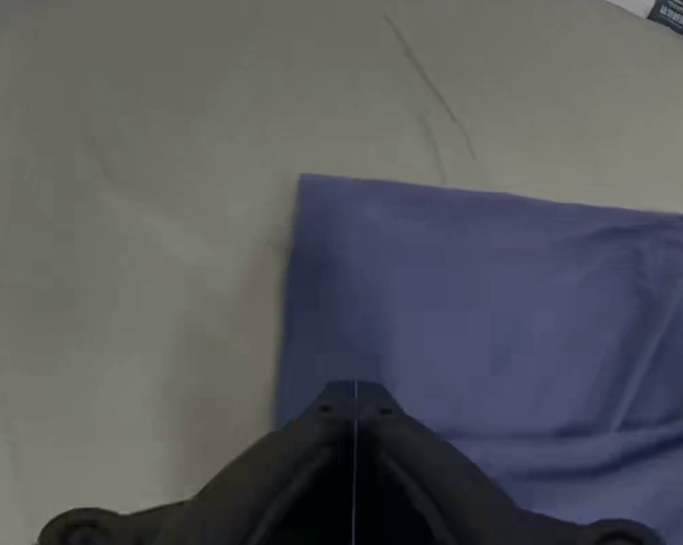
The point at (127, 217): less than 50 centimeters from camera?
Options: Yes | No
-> Yes
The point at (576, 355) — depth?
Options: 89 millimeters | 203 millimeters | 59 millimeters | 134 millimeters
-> 203 millimeters
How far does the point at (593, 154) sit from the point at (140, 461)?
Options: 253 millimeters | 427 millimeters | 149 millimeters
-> 427 millimeters
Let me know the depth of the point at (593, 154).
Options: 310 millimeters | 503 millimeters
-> 310 millimeters
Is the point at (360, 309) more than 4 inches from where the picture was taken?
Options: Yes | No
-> Yes
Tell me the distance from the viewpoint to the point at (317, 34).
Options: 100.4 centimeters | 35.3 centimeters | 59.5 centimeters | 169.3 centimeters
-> 35.3 centimeters
